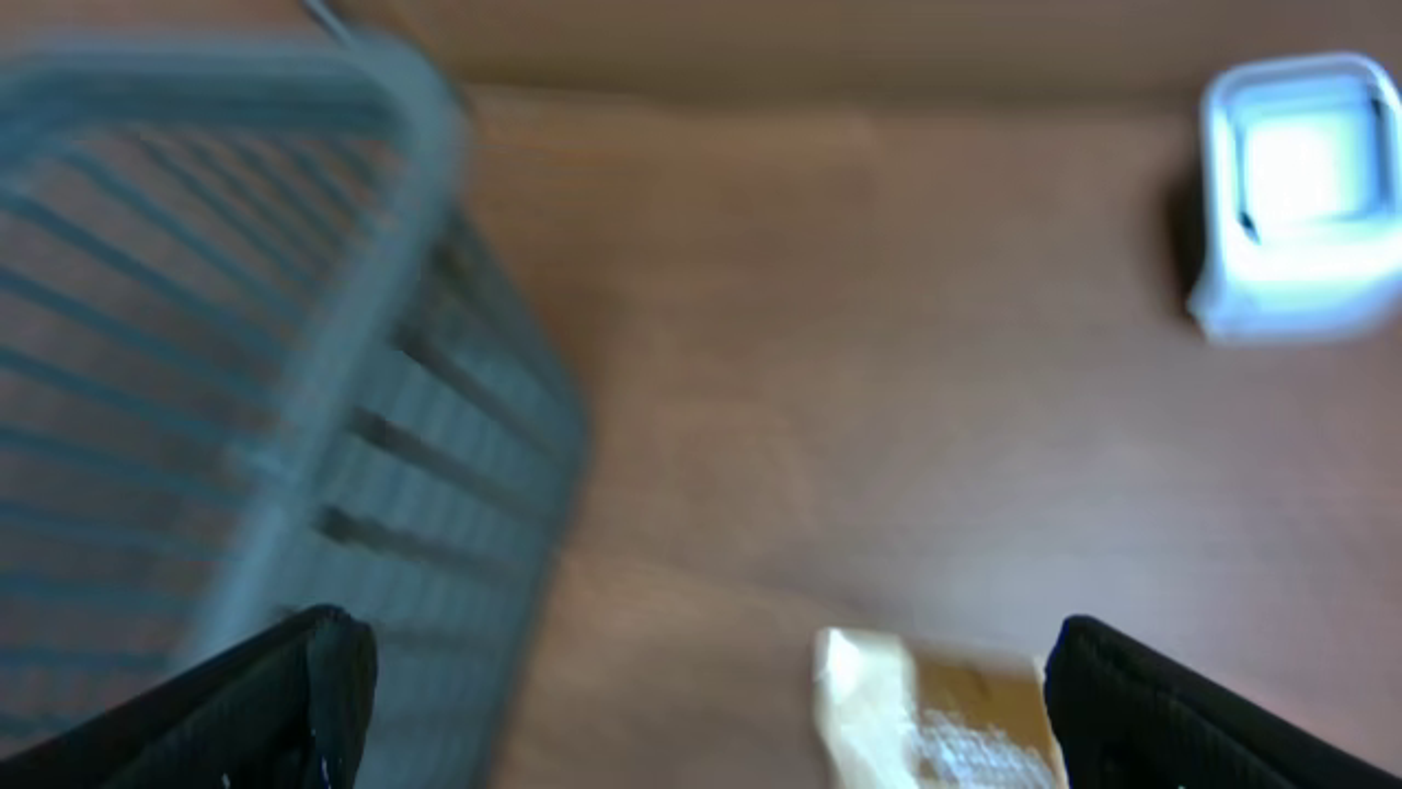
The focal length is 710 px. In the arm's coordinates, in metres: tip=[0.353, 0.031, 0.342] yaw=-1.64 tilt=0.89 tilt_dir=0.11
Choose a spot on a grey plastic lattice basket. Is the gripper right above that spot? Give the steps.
Grey plastic lattice basket: pixel (294, 415)
Going straight down, the gripper lands at: (824, 691)
Error right in the image ≈ -0.141 m
Error up in the image ≈ 0.072 m
Image right, in the arm's axes = (cos(yaw), sin(yaw)) = (cos(-1.64), sin(-1.64)) = (-0.069, -0.998)
Image up, in the arm's axes = (-sin(yaw), cos(yaw)) = (0.998, -0.069)
Move = error right · image right + error up · image up = -0.141 · (-0.069, -0.998) + 0.072 · (0.998, -0.069) = (0.082, 0.136) m
Target = tip + move = (0.353, 0.031) + (0.082, 0.136) = (0.435, 0.167) m
Distance to move = √(0.082² + 0.136²) = 0.159 m
Lined up (within 0.02 m)? 0.159 ≥ 0.02, so no
